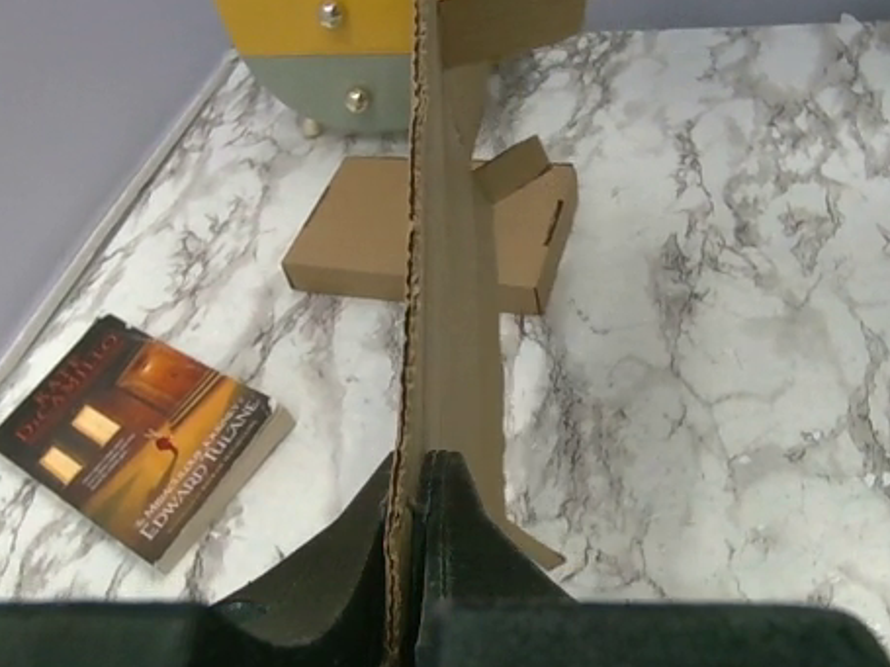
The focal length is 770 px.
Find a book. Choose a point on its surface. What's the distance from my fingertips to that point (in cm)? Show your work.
Where the fingertips would meet: pixel (421, 469), depth ≈ 14.9 cm
Book: pixel (135, 433), depth ≈ 52.7 cm
Ahead = object depth − fingertip depth = 52.7 − 14.9 = 37.8 cm
Right of the fingertips ≈ -21.6 cm
Down from the fingertips ≈ 2.2 cm
Straight-line distance = √(ahead² + right² + down²) = √(37.8² + (-21.6)² + 2.2²) = 43.6 cm
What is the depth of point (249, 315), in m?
0.604
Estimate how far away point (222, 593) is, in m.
0.459
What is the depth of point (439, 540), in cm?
9.7
